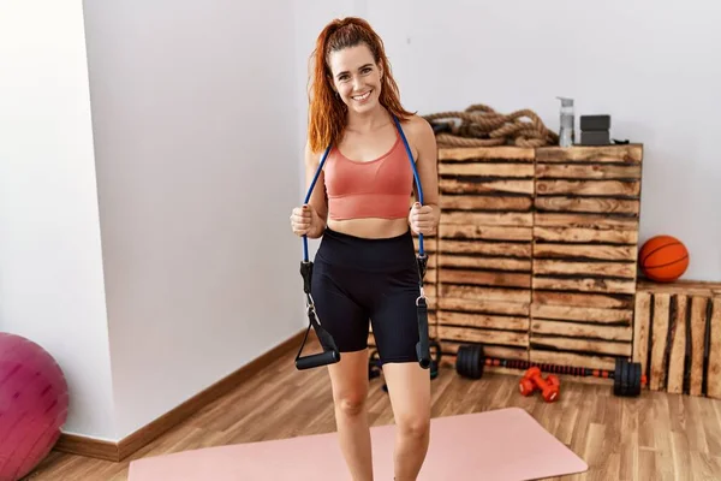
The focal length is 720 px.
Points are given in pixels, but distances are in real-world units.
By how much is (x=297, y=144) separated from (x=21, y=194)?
66.2 inches

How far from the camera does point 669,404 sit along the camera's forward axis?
320 centimetres

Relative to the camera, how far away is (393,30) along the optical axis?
3.93 m

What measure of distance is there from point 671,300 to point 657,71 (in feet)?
3.68

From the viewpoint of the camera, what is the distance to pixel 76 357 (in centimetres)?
279

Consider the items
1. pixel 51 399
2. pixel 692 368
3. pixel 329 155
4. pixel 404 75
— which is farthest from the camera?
pixel 404 75

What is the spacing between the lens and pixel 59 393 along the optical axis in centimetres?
264

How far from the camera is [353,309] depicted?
6.69 ft

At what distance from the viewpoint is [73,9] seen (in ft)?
8.28

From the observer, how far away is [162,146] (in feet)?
9.75

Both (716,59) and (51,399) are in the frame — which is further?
(716,59)

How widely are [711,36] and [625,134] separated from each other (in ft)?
1.91

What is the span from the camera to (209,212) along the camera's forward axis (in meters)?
3.31

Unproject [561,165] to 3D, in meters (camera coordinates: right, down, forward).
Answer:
(0.95, -0.35, 3.38)

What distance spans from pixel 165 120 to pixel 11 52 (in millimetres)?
612

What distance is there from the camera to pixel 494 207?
350 cm

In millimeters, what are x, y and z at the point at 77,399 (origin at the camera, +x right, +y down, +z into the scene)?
(-1112, 626, 2822)

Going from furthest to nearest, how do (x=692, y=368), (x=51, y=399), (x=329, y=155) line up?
(x=692, y=368), (x=51, y=399), (x=329, y=155)

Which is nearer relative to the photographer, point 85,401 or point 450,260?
point 85,401

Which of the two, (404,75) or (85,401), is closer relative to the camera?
(85,401)

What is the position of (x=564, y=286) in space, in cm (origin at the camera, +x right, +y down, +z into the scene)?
(98, 22, 346)

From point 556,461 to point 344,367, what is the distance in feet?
3.51

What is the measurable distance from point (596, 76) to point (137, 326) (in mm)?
2499
